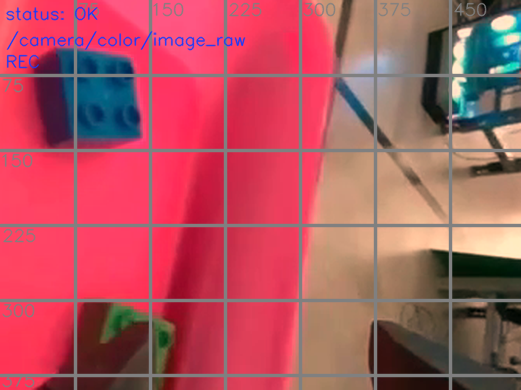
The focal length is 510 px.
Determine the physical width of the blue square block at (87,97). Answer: About 37 millimeters
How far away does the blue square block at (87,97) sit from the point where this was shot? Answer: About 184 millimeters
